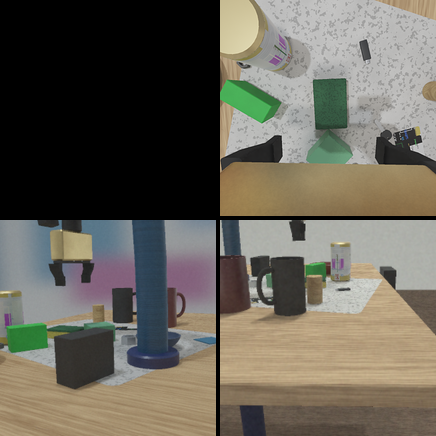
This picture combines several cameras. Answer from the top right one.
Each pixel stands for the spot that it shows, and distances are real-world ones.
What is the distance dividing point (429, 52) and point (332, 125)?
0.225m

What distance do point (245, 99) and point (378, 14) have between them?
0.881 feet

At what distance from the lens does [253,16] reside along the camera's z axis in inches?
5.29

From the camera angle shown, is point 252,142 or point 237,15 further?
point 252,142

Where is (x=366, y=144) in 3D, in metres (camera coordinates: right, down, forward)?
(0.079, 0.073, 0.285)

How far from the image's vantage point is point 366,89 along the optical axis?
0.269m

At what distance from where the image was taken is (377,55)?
26.0cm

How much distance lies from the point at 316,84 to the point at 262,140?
0.156 metres

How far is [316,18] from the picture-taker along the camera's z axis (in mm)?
248

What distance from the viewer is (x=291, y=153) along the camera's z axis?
0.935ft

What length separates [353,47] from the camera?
25.7 centimetres

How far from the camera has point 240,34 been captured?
137 mm

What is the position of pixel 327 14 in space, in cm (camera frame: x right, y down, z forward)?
(-0.1, -16.4, 24.8)

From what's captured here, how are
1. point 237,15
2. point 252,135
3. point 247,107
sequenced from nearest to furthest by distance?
point 237,15 < point 247,107 < point 252,135

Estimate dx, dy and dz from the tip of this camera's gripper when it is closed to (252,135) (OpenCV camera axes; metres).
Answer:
(-0.150, 0.014, 0.133)

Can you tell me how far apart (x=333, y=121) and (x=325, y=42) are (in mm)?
144

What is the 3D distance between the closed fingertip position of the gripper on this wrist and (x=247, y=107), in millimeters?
151

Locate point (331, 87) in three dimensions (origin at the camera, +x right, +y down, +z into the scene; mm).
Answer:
(6, -35, 243)

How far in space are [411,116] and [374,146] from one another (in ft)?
0.309

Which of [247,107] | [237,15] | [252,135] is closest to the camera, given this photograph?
[237,15]

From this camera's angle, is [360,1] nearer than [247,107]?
No

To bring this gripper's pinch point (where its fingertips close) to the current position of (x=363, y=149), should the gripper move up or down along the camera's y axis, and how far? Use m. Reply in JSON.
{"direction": "down", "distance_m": 0.045}

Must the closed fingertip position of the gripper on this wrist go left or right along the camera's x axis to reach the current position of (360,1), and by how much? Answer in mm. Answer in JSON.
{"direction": "right", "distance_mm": 57}

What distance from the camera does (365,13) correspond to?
249mm

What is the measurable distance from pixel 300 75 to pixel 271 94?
0.219 feet

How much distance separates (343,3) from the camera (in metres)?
0.246
